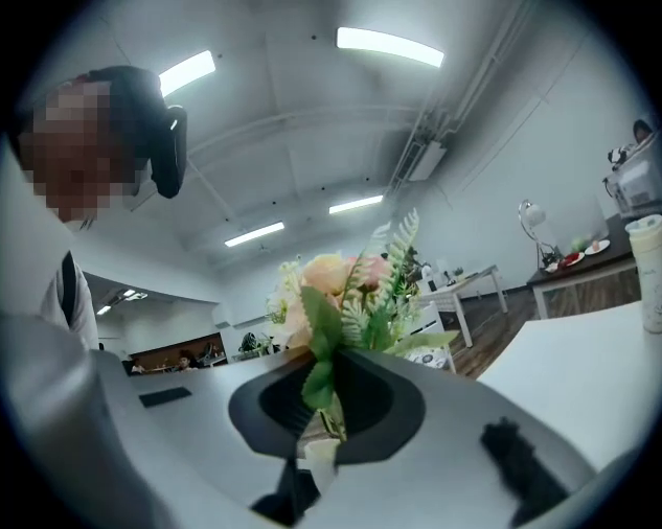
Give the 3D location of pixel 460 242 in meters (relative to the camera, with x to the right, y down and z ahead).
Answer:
(2.733, -0.483, 2.741)

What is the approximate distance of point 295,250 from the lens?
418.2cm

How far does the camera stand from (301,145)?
2.138 m

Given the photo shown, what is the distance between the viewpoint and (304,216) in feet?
12.651

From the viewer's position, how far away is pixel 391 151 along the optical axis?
268.2 centimetres

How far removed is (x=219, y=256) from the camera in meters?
3.697

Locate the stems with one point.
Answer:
(329, 415)

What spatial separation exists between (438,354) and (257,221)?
3.837 metres

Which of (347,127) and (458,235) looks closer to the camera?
(347,127)

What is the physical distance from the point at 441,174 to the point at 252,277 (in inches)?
202.72

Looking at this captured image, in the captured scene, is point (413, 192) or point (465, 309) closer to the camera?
point (465, 309)

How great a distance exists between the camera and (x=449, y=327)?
7.078 feet

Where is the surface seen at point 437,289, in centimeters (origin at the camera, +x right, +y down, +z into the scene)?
(150.7, 34.5, 195.4)

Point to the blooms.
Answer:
(337, 284)

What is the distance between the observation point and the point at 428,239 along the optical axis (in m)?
3.694

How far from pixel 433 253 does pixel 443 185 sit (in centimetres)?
168.9

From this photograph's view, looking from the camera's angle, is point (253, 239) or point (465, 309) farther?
point (253, 239)

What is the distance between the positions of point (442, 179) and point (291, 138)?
3.050 m

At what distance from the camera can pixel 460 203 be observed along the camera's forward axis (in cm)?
247.8
